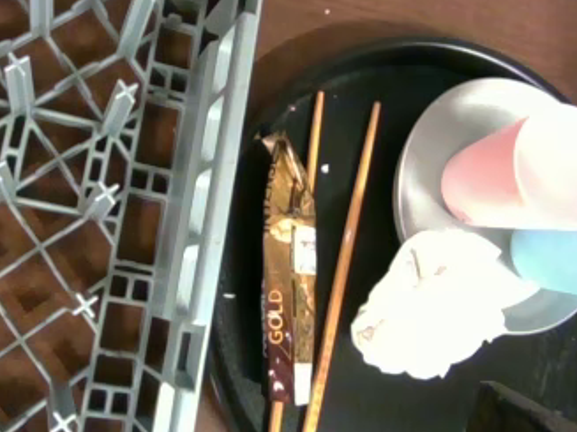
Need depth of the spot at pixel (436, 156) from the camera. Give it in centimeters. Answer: The depth is 43.7cm.
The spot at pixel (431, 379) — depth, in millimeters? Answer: It's roughly 424mm from the lens.
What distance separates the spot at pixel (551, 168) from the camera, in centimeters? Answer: The depth is 37.5cm.
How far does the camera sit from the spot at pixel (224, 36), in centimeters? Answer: 31.2cm from the camera.
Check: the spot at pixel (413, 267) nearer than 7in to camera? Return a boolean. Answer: False
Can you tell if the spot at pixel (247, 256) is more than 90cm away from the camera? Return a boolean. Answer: False
